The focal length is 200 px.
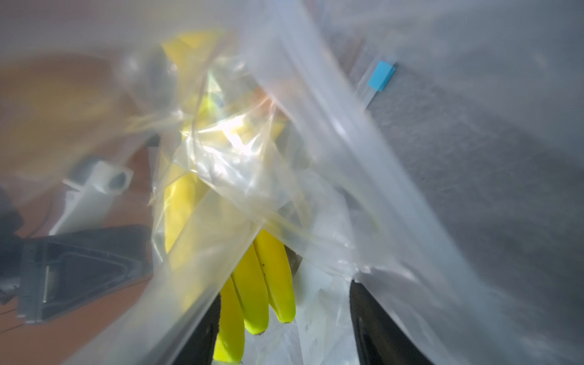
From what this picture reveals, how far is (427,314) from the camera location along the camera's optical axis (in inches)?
4.80

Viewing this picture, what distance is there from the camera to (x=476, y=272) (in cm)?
10.5

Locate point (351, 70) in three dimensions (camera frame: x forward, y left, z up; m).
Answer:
(0.143, -0.046, 0.071)

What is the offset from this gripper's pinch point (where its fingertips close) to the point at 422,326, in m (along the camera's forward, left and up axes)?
(0.028, -0.082, -0.033)

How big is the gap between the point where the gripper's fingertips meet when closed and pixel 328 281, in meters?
0.090

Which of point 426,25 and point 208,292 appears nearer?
point 426,25

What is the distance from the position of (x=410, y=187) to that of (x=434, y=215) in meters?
0.019

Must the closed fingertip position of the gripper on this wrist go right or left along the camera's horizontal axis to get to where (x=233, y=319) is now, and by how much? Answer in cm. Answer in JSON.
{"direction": "left", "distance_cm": 3.8}

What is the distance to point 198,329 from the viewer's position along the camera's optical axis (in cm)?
7.3

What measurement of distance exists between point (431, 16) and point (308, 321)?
229 mm

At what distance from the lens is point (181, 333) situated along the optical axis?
0.223 feet

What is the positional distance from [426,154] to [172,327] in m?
0.218

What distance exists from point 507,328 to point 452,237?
0.139 ft

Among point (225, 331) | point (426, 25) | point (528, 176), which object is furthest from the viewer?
point (225, 331)

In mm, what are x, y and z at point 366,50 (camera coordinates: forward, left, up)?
(135, -53, 79)

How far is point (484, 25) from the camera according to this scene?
0.313 ft

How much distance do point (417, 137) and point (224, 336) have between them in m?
0.172

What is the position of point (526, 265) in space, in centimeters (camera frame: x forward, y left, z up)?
(9.2, -10.9, -3.7)

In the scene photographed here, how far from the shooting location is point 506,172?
0.094m

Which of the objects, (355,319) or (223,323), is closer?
(355,319)

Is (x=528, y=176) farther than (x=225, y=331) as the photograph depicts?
No

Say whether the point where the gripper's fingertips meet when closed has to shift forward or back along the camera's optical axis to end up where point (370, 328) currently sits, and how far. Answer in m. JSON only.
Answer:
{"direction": "back", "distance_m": 0.021}

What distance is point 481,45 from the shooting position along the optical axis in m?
0.097

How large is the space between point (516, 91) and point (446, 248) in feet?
0.251

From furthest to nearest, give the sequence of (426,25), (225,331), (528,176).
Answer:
(225,331) > (426,25) > (528,176)

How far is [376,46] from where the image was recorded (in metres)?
0.130

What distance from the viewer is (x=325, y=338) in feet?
0.584
